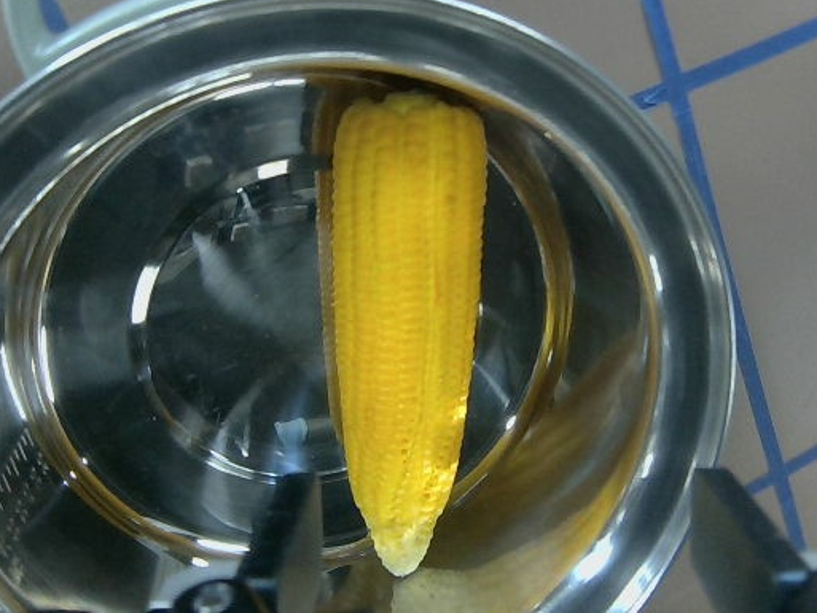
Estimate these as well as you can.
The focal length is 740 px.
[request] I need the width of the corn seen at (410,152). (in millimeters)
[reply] about 46 mm
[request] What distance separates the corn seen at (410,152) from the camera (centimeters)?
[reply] about 22.1 cm
